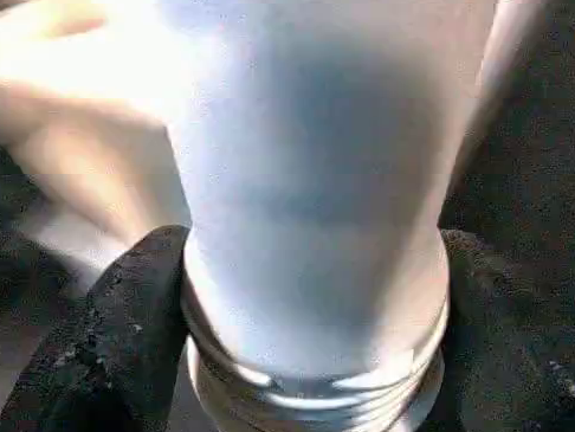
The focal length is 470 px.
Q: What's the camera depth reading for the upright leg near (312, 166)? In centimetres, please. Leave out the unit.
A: 5.5
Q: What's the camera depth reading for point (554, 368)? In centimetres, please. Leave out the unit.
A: 6.2
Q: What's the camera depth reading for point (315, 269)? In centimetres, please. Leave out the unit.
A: 6.5
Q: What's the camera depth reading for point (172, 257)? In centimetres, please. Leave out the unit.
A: 8.5
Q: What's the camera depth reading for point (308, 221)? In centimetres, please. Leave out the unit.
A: 6.0
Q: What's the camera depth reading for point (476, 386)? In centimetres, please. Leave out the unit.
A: 7.5
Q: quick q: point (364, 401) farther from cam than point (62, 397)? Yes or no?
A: Yes
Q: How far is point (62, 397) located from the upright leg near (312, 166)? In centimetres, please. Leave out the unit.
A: 4.2
